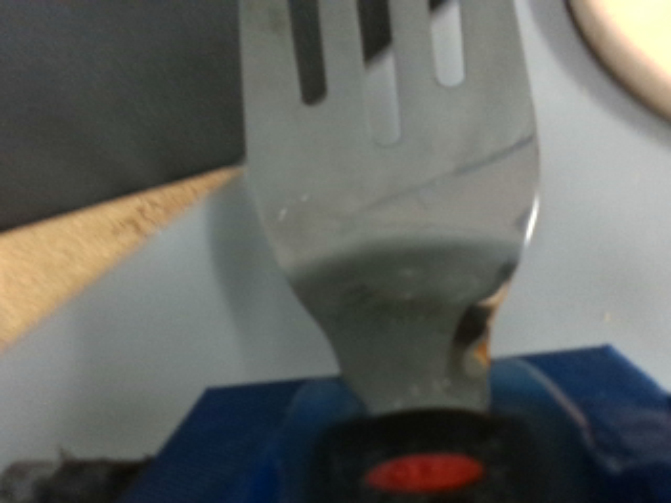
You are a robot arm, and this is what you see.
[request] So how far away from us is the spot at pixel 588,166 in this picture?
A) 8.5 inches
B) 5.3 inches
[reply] B
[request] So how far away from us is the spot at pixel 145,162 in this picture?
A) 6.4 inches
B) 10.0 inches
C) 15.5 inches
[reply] C
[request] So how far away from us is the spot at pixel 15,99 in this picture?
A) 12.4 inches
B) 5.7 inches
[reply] A
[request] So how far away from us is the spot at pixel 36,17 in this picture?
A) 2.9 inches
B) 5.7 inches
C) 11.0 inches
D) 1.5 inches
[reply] C
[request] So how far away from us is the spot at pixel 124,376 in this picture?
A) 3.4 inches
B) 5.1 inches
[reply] B
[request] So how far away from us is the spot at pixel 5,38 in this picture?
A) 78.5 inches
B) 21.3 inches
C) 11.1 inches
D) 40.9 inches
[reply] C
